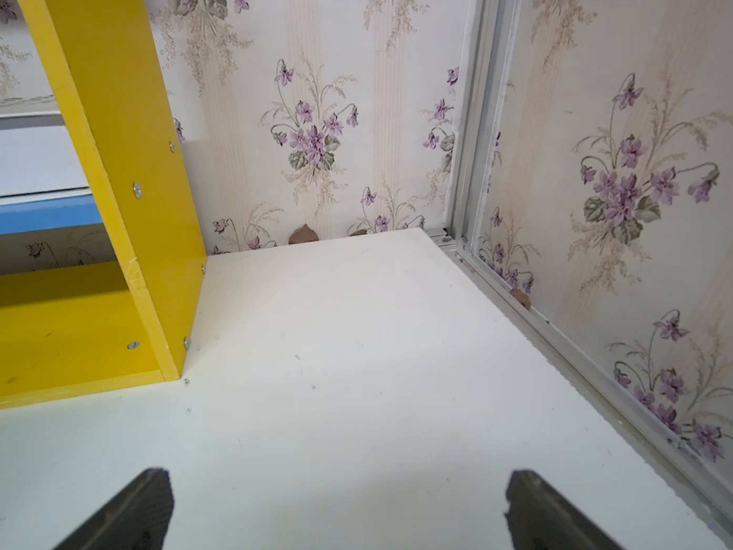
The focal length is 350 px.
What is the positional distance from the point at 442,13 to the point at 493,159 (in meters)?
0.18

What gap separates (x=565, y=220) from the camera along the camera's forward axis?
414mm

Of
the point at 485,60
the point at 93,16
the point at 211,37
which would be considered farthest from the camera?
the point at 485,60

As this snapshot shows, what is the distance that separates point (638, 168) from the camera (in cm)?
33.8

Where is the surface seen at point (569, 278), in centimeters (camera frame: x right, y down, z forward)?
(22.2, 0.5, 41.8)

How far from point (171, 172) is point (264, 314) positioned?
6.31 inches

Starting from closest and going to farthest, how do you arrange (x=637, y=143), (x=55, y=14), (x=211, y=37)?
(x=55, y=14), (x=637, y=143), (x=211, y=37)

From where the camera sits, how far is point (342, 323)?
1.123ft

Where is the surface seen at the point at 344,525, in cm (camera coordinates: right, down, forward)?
(-1.3, 13.2, 19.5)

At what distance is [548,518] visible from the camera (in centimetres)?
7.8

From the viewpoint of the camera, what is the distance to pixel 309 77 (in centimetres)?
44.0

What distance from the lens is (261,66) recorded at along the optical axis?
16.48 inches

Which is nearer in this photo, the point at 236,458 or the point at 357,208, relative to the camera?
the point at 236,458

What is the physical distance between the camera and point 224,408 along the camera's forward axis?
10.00 inches

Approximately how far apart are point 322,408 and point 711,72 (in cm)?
36.1

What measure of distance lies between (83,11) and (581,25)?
41.9 centimetres

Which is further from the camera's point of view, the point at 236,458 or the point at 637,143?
the point at 637,143

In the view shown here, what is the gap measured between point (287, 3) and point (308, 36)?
37 millimetres

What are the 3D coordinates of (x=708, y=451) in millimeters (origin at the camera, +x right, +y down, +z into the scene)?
(268, 131, 306)

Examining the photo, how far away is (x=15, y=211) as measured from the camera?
0.19m

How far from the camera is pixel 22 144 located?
19.2 cm

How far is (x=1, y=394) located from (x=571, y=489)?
0.41 meters

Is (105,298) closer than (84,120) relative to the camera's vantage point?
No
